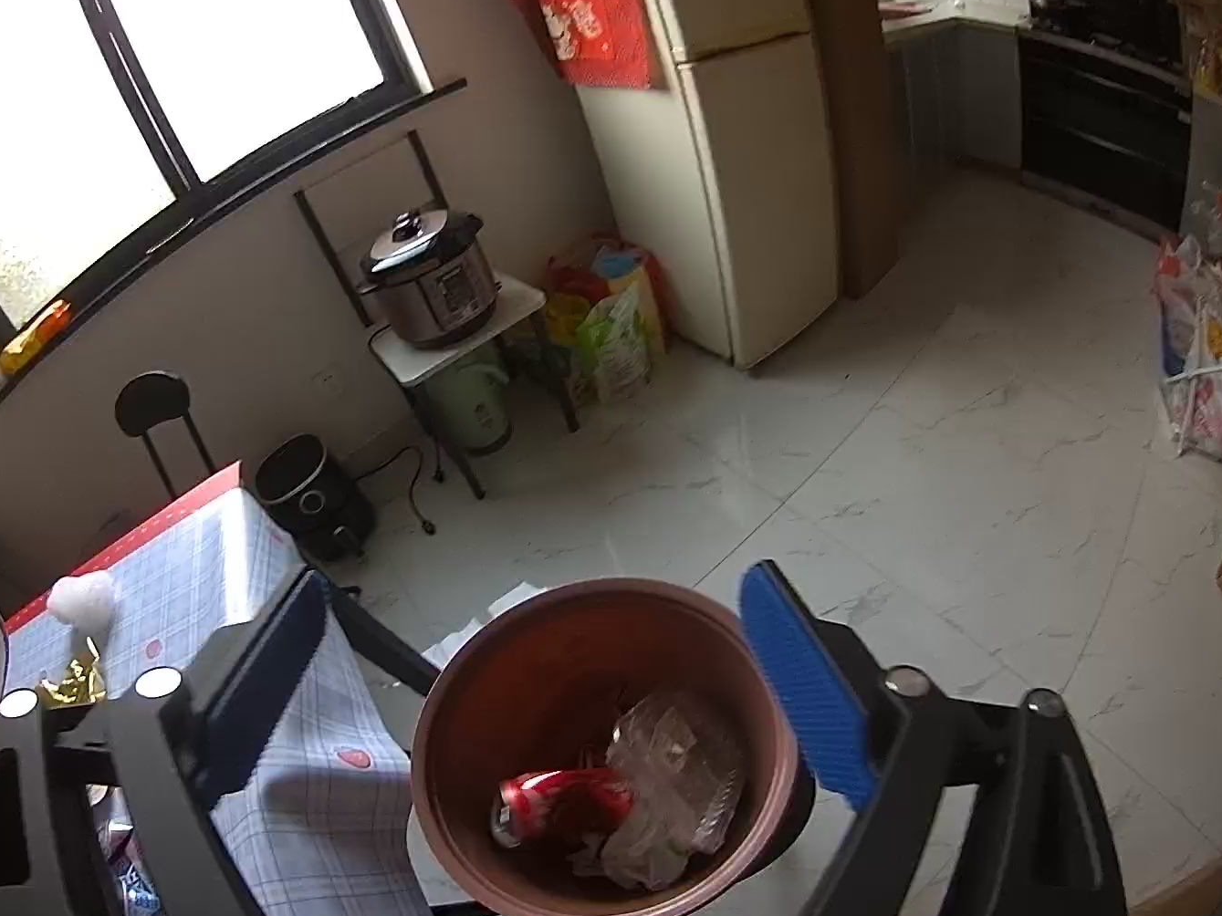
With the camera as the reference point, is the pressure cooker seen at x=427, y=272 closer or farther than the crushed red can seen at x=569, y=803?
farther
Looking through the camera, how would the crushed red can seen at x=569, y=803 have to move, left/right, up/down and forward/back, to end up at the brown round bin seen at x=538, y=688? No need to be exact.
22 mm to the left / 64 mm up / 78 mm forward
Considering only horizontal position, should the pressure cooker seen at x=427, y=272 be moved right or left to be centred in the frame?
right
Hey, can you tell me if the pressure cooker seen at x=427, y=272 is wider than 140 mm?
yes
